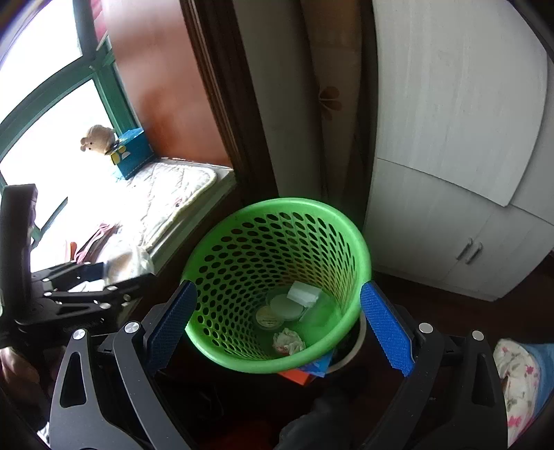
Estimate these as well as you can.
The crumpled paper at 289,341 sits 371 millimeters from the camera.
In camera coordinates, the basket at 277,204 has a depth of 358 millimeters.
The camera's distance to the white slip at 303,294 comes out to 440 millimeters.
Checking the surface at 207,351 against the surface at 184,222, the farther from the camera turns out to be the surface at 184,222.
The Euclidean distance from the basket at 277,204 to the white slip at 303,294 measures 209 millimeters.
